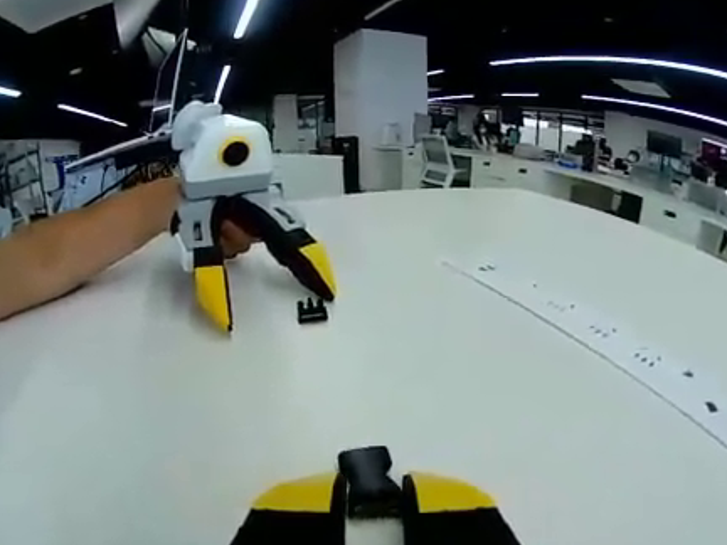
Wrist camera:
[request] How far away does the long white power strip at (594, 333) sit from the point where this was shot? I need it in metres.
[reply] Approximately 0.208 m.
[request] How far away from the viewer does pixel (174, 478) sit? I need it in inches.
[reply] Approximately 4.5 in.
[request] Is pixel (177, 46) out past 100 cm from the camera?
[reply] Nope.
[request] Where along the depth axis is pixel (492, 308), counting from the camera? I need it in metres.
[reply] Approximately 0.246 m.
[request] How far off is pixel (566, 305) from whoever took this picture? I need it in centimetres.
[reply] Approximately 25.0 cm.
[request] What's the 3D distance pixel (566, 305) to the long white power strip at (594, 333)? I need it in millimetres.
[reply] Approximately 45 mm.
